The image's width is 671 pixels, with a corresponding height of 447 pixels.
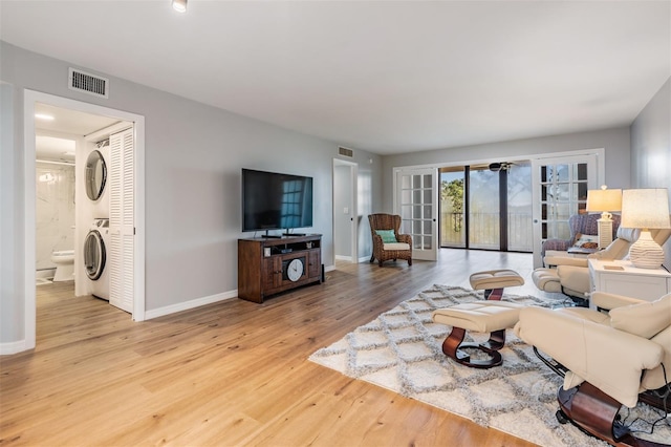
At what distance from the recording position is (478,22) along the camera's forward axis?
7.30 feet

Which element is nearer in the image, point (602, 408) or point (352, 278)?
point (602, 408)

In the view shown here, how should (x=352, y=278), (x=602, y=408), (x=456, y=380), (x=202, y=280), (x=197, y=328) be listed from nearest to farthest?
(x=602, y=408) < (x=456, y=380) < (x=197, y=328) < (x=202, y=280) < (x=352, y=278)

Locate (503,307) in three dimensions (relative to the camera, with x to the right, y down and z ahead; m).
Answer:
(1.19, 0.60, 2.26)

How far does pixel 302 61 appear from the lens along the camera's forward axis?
281 centimetres

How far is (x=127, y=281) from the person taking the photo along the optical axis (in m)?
3.59

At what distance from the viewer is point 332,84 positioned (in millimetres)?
3320

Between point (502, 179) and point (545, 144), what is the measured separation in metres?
3.41

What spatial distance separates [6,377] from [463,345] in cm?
326

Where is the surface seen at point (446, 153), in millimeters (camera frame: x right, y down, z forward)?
(2370, -1494, 6867)

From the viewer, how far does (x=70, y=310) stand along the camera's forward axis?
3676 mm

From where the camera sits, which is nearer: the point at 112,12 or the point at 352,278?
the point at 112,12

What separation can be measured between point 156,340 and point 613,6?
4216mm

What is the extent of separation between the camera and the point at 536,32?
7.75 feet

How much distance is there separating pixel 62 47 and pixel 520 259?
8442 mm

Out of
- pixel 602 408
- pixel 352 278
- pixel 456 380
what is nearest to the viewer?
pixel 602 408

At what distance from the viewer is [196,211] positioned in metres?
3.80

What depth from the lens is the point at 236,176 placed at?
4254mm

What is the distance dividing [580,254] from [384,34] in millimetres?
3683

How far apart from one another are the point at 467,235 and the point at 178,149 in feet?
27.4

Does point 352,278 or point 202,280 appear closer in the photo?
point 202,280

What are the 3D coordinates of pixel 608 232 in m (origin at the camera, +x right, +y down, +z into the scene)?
(3.38, 0.11, 3.97)

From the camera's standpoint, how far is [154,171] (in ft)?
11.1
